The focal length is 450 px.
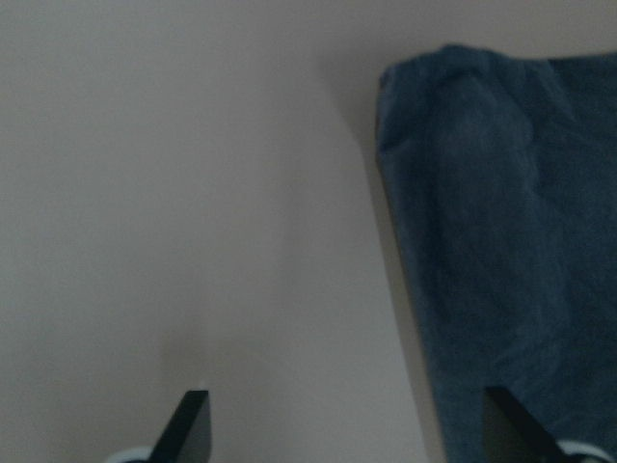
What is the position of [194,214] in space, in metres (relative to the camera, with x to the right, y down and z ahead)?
(-0.053, -0.009, 0.206)

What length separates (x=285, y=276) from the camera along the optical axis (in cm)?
21.0

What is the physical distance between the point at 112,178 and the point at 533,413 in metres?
0.23

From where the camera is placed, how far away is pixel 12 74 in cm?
20.1

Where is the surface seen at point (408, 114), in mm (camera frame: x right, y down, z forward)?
(55, -66, 247)

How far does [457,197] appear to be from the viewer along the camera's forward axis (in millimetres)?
239

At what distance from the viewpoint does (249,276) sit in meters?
0.21

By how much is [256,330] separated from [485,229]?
13.0cm

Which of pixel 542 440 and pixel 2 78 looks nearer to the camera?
pixel 542 440

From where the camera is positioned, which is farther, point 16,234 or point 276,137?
point 276,137

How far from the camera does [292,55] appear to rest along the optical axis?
9.47 inches

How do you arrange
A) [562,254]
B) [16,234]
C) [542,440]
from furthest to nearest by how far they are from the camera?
[562,254] > [16,234] > [542,440]

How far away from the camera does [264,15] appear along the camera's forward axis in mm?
242

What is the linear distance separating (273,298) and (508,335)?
12.1 cm

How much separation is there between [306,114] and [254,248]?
7.7 centimetres

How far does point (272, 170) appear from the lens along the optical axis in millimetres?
221

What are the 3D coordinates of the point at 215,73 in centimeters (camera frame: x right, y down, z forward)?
(-4.7, -8.1, 22.7)

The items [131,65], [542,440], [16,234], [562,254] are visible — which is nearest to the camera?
[542,440]

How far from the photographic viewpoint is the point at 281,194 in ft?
0.72

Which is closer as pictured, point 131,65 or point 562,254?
point 131,65

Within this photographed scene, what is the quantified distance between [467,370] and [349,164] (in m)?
0.12

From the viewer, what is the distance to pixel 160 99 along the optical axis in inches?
8.51

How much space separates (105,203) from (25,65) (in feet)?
0.24
